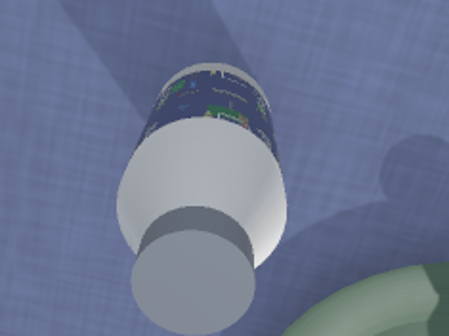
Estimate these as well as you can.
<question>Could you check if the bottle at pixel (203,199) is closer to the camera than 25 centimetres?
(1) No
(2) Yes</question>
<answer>(2) Yes</answer>
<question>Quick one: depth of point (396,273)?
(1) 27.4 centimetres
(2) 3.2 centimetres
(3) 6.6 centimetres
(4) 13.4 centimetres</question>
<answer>(1) 27.4 centimetres</answer>
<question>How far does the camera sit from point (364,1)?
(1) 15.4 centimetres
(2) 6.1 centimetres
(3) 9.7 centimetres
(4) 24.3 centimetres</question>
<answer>(4) 24.3 centimetres</answer>
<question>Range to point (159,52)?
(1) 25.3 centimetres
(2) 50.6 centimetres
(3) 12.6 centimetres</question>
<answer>(1) 25.3 centimetres</answer>
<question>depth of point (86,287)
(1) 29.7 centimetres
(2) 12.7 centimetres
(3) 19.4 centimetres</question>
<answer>(1) 29.7 centimetres</answer>
